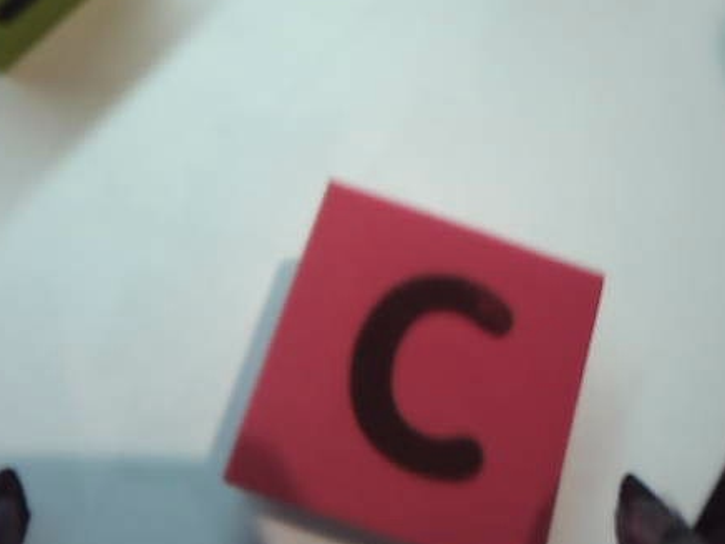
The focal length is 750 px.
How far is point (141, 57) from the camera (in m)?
0.19
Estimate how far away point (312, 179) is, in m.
0.18
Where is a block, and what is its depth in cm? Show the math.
Location: (412, 408)
Opposite edges: (379, 532), (479, 232)
Apparent size = sqrt((479 - 379)^2 + (532 - 232)^2) = 316 px
Real size: about 5.0 cm
Distance = focal length * real size / apparent size = 750 * 5.0 / 316 = 11.9 cm
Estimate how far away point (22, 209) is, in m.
0.17
